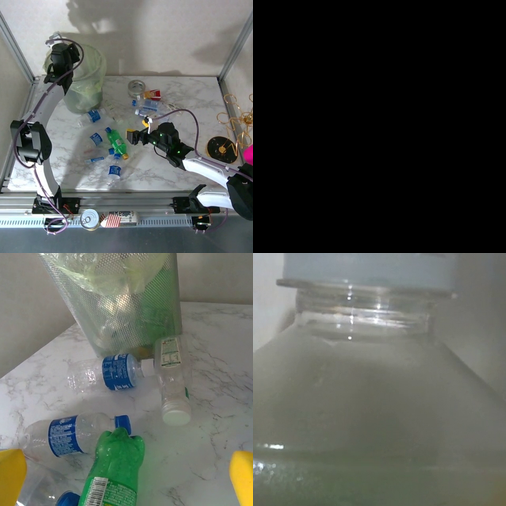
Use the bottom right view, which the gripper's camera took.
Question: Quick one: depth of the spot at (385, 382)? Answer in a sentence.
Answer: The distance from the camera to the spot at (385, 382) is 2.6 inches.

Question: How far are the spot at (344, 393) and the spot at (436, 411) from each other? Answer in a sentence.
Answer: The 3D distance between the spot at (344, 393) and the spot at (436, 411) comes to 0.7 inches.

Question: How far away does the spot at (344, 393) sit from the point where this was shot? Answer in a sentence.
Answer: The distance from the camera to the spot at (344, 393) is 2.4 inches.

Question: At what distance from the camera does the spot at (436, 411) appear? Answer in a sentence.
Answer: The z-distance from the camera to the spot at (436, 411) is 2.5 inches.

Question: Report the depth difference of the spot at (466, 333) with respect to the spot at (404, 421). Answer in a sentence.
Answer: Along the depth axis, the spot at (466, 333) lies beyond the spot at (404, 421) by 7.5 inches.

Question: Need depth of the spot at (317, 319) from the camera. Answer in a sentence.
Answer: The distance between the camera and the spot at (317, 319) comes out to 3.2 inches.

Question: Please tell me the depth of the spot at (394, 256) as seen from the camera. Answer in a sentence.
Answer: Seen from the camera, the spot at (394, 256) lies at a depth of 2.9 inches.

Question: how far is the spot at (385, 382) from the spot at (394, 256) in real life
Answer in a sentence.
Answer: The 3D distance between the spot at (394, 256) and the spot at (385, 382) comes to 1.2 inches.

